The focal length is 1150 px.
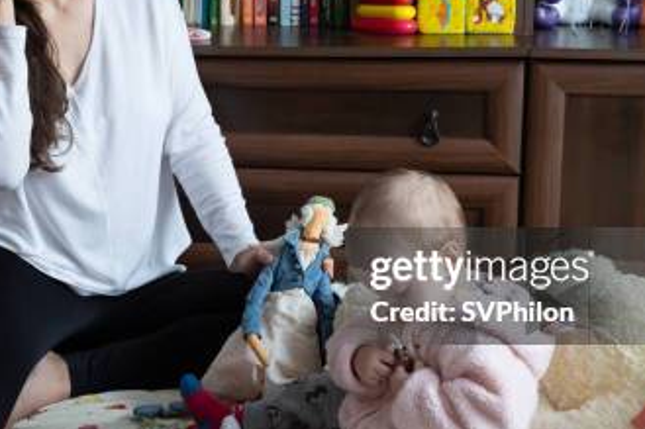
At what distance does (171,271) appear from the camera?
1723mm

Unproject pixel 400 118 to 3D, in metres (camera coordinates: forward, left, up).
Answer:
(1.98, -0.13, 0.17)

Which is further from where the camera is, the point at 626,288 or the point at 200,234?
the point at 200,234

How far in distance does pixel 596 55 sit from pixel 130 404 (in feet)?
3.15

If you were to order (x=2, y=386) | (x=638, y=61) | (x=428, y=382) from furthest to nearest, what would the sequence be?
(x=638, y=61), (x=2, y=386), (x=428, y=382)

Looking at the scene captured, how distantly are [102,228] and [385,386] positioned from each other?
0.54 m

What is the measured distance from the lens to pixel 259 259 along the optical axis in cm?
155

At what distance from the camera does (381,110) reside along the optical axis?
198 centimetres

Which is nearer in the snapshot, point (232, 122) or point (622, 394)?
point (622, 394)

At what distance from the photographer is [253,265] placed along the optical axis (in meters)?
1.56

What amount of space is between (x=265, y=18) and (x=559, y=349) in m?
1.20

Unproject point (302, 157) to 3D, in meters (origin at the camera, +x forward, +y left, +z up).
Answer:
(1.99, 0.03, 0.10)

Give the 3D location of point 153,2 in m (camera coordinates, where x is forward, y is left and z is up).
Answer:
(1.64, 0.24, 0.31)

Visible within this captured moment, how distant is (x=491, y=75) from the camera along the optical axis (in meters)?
1.94

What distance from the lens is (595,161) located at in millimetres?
1972

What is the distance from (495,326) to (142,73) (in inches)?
28.4

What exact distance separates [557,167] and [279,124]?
18.8 inches

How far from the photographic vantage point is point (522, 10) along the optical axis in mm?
2087

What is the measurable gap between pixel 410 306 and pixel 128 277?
59 cm

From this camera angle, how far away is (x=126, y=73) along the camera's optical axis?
5.21 feet

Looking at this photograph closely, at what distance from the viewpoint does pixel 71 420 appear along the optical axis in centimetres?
149

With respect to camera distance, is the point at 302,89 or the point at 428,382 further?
the point at 302,89

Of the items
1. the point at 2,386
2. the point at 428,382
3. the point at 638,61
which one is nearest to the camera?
the point at 428,382
